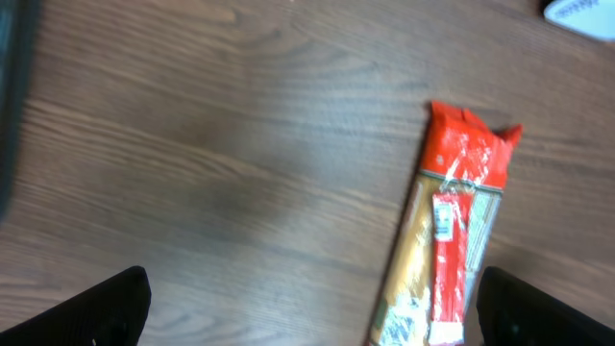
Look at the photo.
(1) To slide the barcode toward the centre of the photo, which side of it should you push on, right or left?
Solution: Right.
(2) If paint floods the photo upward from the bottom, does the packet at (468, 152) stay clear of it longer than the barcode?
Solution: Yes.
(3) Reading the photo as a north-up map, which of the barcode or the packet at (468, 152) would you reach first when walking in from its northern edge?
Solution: The packet.
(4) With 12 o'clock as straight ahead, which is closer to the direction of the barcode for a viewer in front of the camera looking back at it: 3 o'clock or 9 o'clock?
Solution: 9 o'clock.
